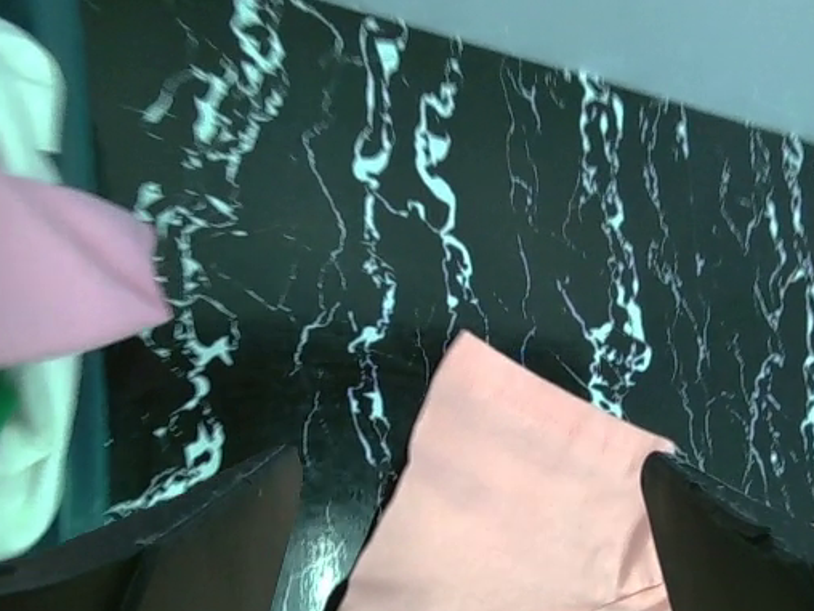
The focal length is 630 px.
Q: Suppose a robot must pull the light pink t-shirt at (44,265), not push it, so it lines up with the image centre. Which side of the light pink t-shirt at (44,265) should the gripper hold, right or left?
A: Right.
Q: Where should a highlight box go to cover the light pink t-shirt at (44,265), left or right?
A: Left.
